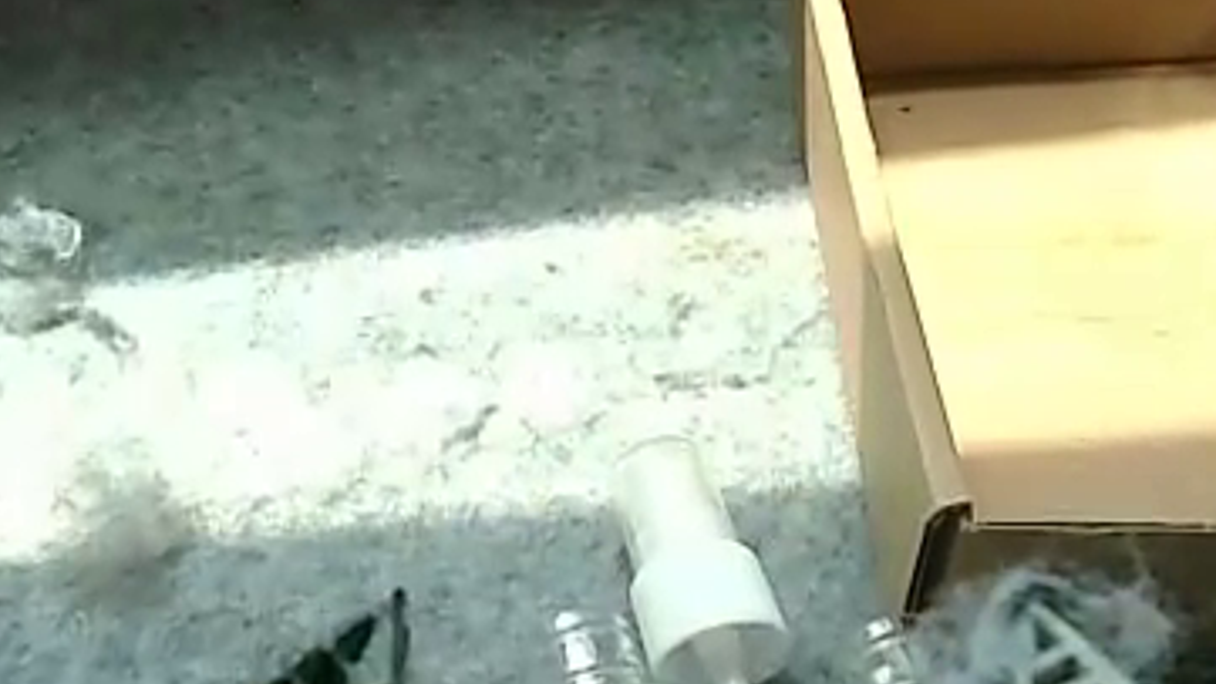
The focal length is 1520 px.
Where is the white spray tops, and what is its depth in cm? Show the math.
Location: (705, 577)
Endpoints: (635, 613), (763, 570)
Span in pixels = √((763 − 635)² + (613 − 570)²) = 135 px
True span ≈ 2.1 cm
Distance = focal length × true span / span in pixels = 1520 × 2.1 / 135 = 23.6 cm
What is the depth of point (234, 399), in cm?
29.6
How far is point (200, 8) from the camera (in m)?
0.378
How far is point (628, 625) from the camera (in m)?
0.254
